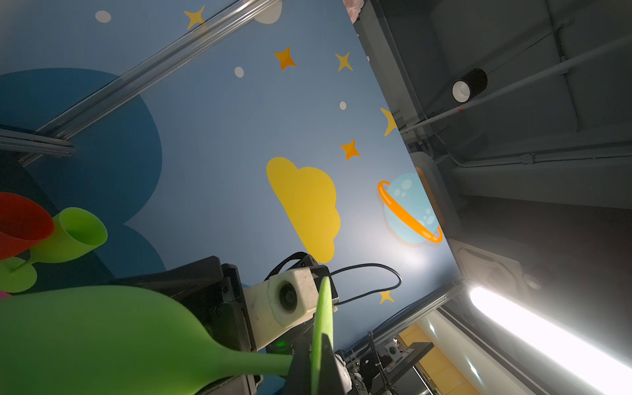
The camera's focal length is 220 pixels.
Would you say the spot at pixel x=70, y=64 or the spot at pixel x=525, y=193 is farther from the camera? spot at pixel x=525, y=193
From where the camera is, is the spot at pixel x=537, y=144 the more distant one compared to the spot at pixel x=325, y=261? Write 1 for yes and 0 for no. 1
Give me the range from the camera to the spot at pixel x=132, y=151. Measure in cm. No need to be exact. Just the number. 62
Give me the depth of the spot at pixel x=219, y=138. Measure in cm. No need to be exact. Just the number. 64
